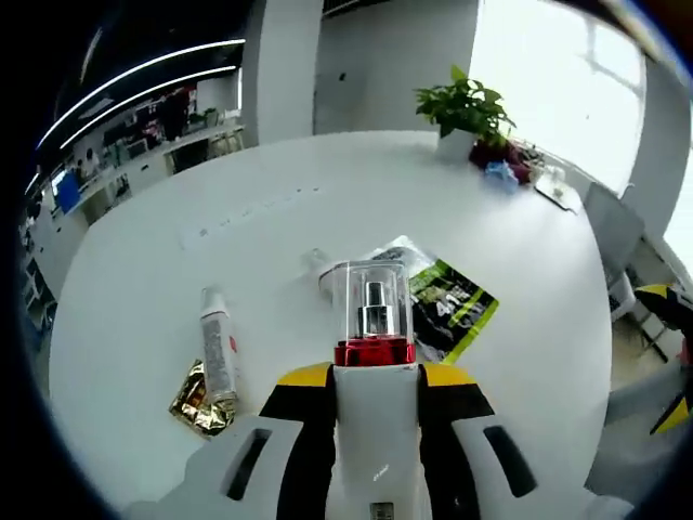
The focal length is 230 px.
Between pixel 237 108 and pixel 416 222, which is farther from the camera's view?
pixel 237 108

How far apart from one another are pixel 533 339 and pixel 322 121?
346.1cm

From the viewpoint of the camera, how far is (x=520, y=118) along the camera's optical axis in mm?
1370

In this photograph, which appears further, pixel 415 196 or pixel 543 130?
pixel 543 130

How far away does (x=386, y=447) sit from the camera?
0.08m

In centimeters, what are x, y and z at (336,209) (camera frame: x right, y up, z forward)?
(-5.5, 9.5, 36.8)

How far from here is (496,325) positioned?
0.716 feet

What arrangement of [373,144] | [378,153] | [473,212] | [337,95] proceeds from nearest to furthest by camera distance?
1. [473,212]
2. [378,153]
3. [373,144]
4. [337,95]

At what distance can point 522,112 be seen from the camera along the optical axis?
1.32m

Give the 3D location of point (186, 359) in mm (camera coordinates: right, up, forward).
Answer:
(-175, -87, 154)

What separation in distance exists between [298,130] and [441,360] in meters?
2.83

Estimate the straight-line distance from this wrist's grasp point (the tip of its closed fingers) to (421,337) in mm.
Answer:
94

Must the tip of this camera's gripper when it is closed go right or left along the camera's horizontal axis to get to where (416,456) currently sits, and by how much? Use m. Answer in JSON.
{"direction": "right", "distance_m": 0.026}

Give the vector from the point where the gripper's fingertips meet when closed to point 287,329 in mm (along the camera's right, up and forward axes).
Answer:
(-74, -7, 74)

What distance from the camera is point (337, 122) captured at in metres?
2.65

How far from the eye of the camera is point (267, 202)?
1.245ft

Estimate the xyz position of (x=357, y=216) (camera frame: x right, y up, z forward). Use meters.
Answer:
(-0.019, 0.081, 0.358)

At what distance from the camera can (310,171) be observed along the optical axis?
50.4 centimetres

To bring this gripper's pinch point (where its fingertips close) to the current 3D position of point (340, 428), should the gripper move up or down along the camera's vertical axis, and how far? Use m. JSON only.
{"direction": "down", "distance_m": 0.024}

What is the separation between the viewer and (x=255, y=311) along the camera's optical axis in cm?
20.9

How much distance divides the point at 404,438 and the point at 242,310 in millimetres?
195

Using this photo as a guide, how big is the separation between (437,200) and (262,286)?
361 mm

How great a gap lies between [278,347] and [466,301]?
19.8 cm

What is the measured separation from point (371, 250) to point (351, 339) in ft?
0.68

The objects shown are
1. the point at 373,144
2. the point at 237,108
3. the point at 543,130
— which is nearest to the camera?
the point at 373,144

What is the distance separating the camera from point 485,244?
33.6 centimetres

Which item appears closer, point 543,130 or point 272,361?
point 272,361
